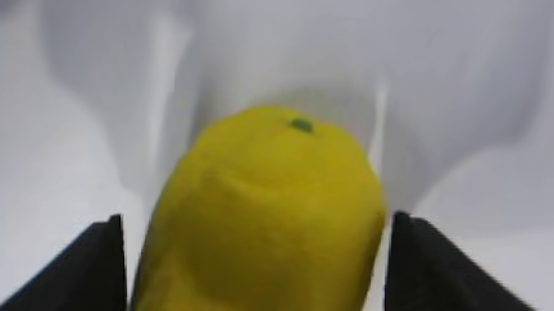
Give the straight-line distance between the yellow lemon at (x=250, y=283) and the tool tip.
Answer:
1.5 cm
